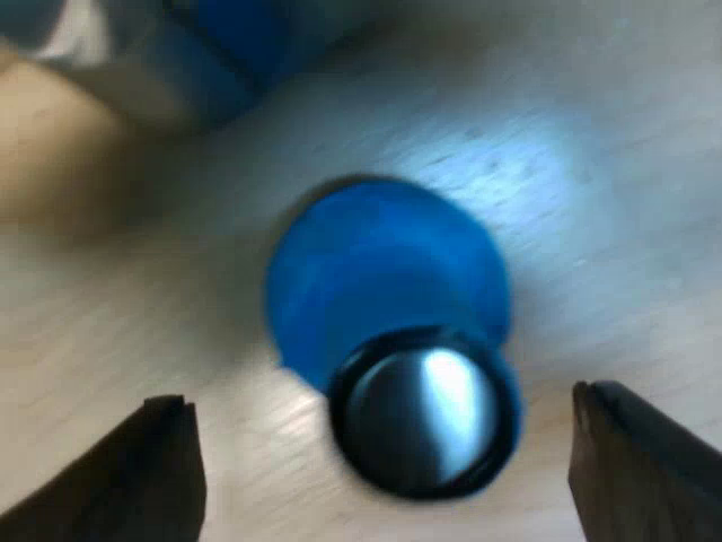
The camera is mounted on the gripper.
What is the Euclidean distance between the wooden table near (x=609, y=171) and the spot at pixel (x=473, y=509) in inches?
Roughly 3.3 in

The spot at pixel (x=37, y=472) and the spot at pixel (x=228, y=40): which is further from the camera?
The spot at pixel (x=37, y=472)

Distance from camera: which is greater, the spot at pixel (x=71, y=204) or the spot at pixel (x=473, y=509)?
The spot at pixel (x=473, y=509)

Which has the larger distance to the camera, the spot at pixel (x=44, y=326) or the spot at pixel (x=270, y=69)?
The spot at pixel (x=44, y=326)

